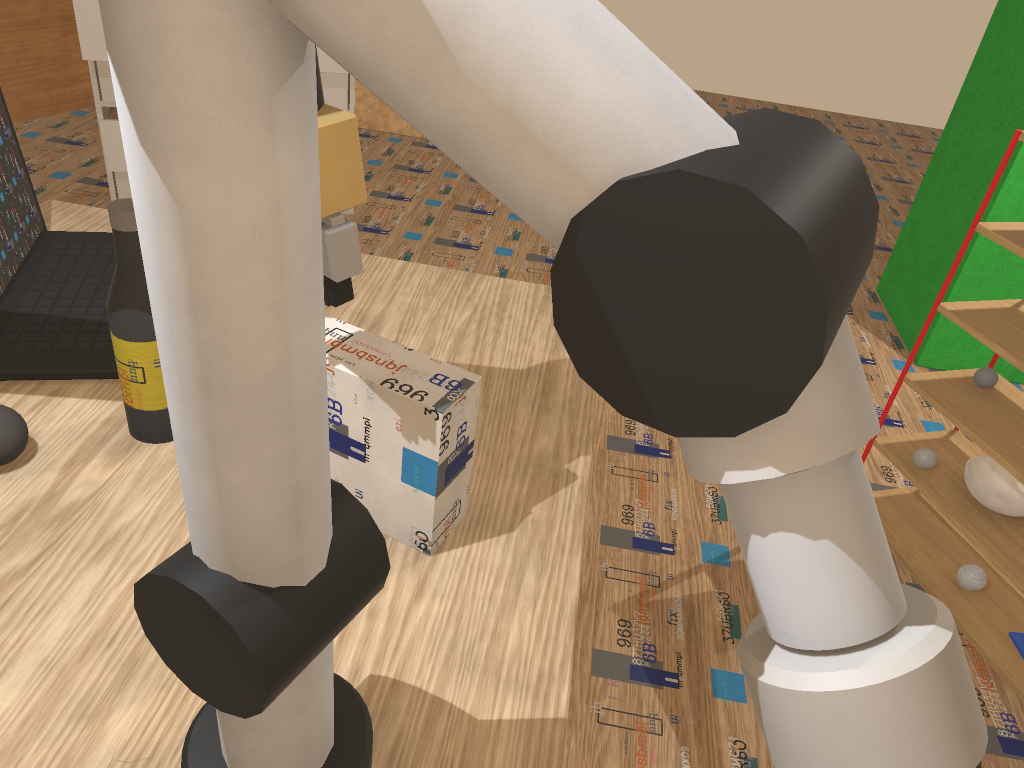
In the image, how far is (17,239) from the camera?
38.46 inches

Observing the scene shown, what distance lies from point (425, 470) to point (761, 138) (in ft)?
1.439

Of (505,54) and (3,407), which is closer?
(505,54)

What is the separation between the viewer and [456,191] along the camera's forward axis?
3.033 m

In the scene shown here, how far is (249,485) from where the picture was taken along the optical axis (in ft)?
1.135

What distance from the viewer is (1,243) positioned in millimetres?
931

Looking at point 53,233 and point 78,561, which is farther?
point 53,233

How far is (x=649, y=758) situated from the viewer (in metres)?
1.218

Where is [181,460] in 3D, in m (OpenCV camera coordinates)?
(-0.145, 0.034, 0.351)

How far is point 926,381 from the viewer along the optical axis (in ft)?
5.204

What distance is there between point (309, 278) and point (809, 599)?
0.219m

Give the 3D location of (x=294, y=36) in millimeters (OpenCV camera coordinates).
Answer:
(-72, -115, 264)

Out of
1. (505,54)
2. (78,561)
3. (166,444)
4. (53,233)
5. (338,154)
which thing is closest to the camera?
(505,54)

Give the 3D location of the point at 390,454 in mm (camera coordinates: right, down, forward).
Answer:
(-100, 58, 657)

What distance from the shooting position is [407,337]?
3.236 ft

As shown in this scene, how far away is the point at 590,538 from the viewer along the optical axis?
1592 millimetres

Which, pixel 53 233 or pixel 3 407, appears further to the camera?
pixel 53 233

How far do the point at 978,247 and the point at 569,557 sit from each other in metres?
1.912

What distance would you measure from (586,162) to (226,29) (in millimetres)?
119

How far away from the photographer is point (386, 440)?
652 millimetres

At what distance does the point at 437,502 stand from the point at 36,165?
9.062 ft

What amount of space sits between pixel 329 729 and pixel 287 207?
342mm

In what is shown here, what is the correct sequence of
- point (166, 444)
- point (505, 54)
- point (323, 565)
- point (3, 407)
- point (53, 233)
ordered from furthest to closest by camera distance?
point (53, 233)
point (166, 444)
point (3, 407)
point (323, 565)
point (505, 54)
